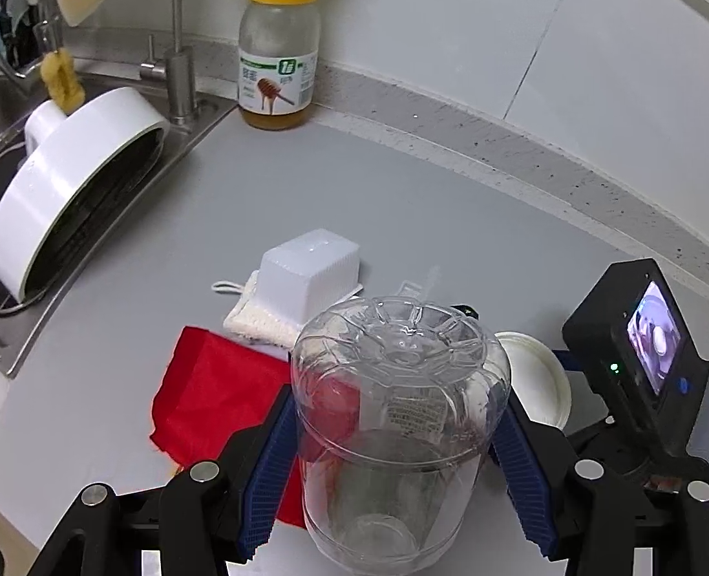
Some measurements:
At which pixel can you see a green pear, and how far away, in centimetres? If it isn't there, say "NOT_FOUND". NOT_FOUND
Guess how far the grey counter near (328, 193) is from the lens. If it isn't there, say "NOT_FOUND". 38.3 centimetres.
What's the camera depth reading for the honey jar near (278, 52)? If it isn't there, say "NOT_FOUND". 34.2 centimetres.
